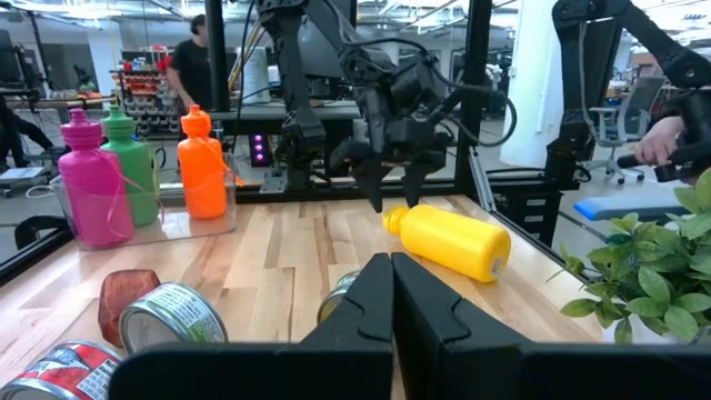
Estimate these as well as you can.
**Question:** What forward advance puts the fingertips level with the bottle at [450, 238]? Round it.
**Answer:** It's 13 inches.

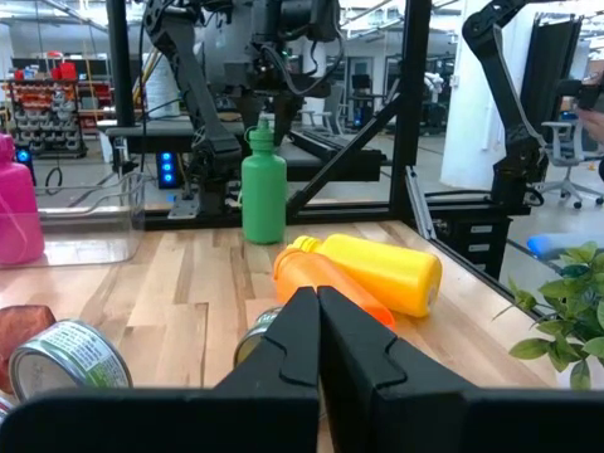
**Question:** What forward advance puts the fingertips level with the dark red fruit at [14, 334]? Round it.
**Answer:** It's 7 inches.

